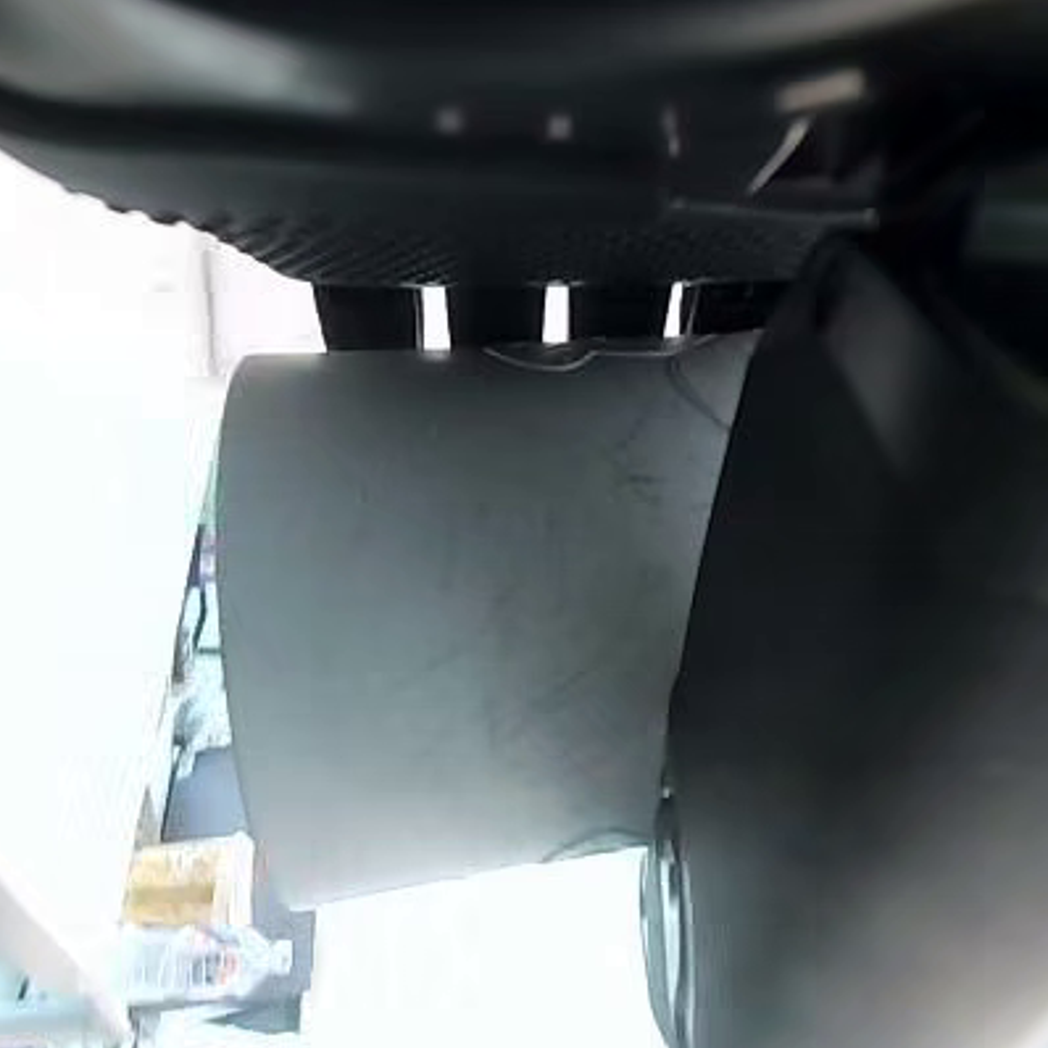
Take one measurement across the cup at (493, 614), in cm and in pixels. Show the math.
Real span ≈ 6.0 cm
Opposite edges: (481, 353), (506, 864)
Apparent span = sqrt((506 - 481)^2 + (864 - 353)^2) = 512 px
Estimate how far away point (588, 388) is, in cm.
9.6
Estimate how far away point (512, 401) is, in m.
0.095
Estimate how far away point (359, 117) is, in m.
0.049
